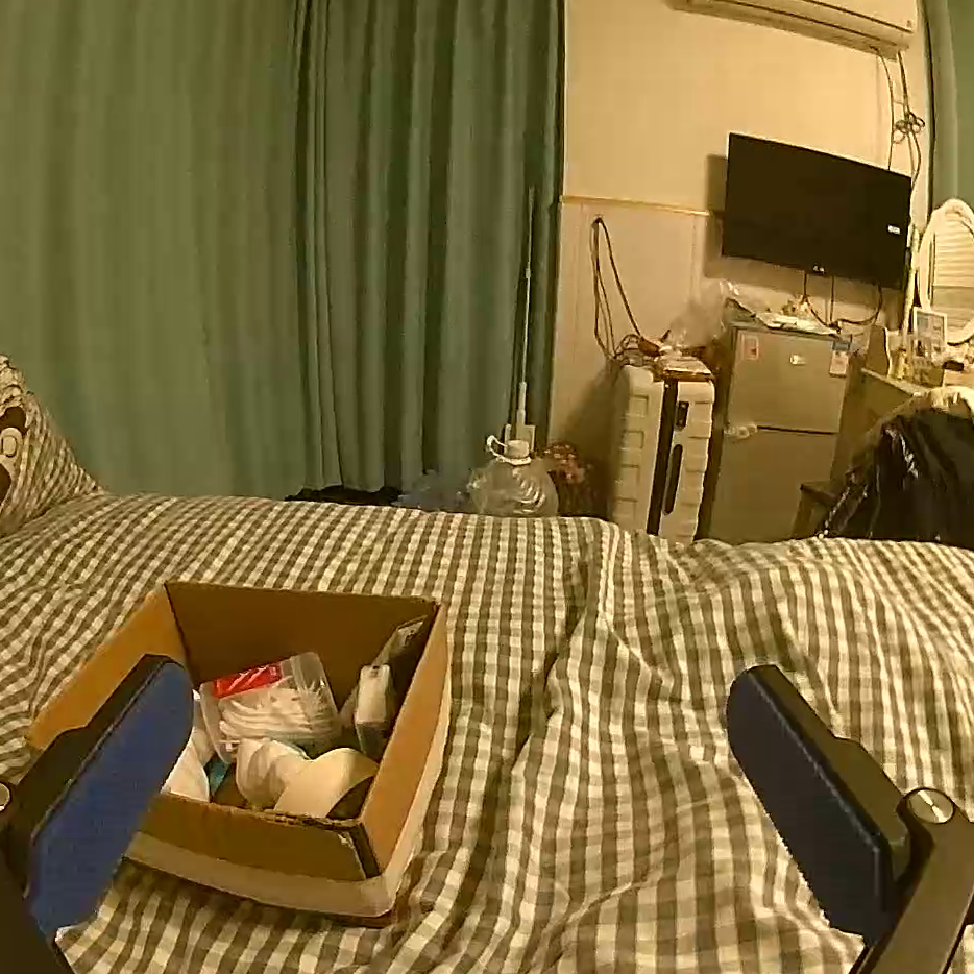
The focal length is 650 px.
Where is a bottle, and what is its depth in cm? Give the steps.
Pixel: (512, 486)
Opposite edges: (470, 476), (550, 476)
Apparent size = 550 − 470 = 80 px
Actual size ≈ 22.6 cm
Depth = focal length × actual size ÷ apparent size = 650 × 22.6 ÷ 80 = 183.6 cm
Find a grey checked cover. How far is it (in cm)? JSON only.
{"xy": [605, 947], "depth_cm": 22.7}
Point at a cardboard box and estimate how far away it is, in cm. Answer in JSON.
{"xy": [344, 867], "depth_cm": 26.2}
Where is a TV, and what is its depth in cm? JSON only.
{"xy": [802, 209], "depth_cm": 185.6}
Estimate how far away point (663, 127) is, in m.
1.912
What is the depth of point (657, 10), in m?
1.763
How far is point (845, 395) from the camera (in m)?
1.762
